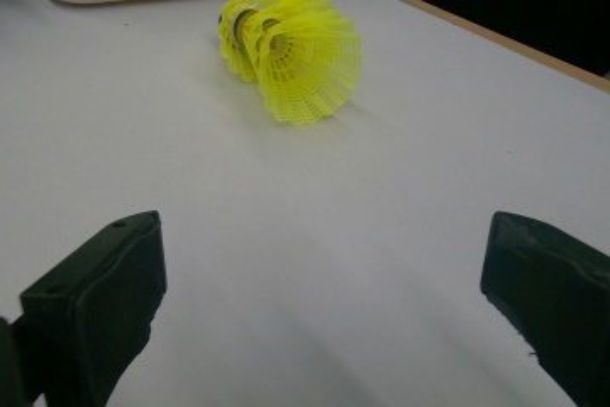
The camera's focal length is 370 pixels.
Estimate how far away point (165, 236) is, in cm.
15.5
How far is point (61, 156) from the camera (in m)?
0.181
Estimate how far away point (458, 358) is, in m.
0.134
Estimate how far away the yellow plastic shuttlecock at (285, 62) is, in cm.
24.5
